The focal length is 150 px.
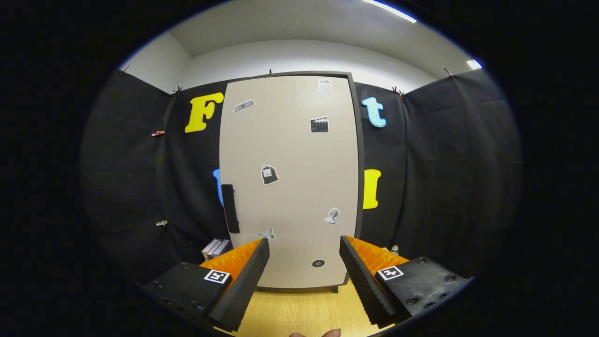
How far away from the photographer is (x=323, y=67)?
89.3 centimetres

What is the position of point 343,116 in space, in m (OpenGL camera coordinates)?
(0.102, 0.169, -0.357)

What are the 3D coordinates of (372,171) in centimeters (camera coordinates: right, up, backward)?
(47.1, 2.4, -96.5)

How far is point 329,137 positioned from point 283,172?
146 millimetres

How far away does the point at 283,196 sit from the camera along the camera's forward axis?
14.03 inches

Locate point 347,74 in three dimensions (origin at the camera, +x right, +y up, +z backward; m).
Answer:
(0.135, 0.350, -0.357)

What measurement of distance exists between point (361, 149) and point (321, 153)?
10.6cm

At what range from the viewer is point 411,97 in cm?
84.1

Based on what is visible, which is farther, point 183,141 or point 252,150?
point 183,141

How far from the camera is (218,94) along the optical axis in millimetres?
775

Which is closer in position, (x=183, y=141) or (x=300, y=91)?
(x=300, y=91)

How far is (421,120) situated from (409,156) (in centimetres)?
33.6

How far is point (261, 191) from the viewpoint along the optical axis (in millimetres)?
352

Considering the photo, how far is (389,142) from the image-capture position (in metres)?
0.97

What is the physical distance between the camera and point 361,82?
95.7 centimetres

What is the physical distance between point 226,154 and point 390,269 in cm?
38.8

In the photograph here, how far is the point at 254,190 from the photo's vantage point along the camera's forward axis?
35.1 centimetres

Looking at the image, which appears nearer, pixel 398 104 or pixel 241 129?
pixel 241 129

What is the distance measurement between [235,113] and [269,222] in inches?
12.93

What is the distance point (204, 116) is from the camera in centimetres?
77.3

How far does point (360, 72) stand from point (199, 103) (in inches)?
50.14
